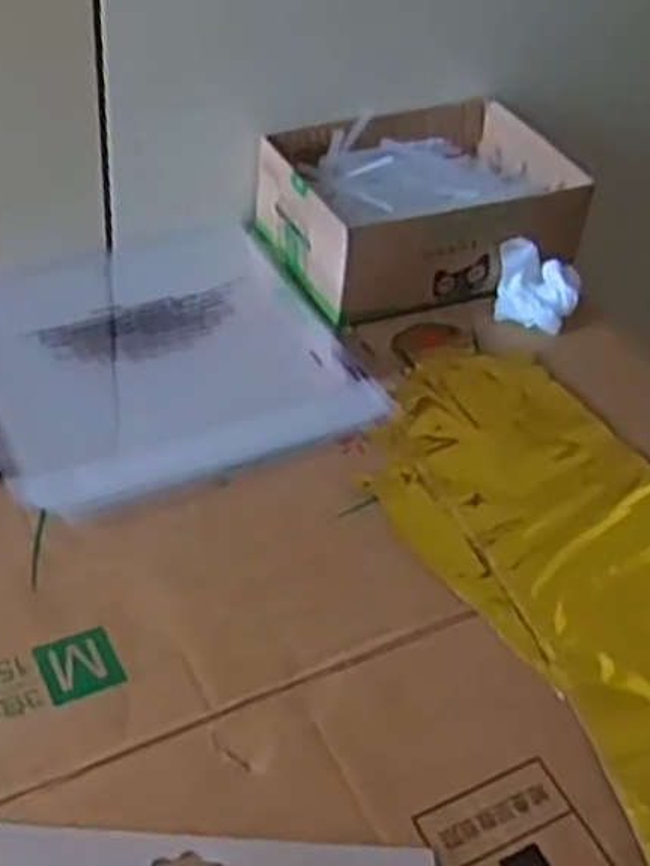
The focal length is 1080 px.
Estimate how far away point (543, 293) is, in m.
0.66
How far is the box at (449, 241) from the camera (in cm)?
72.0
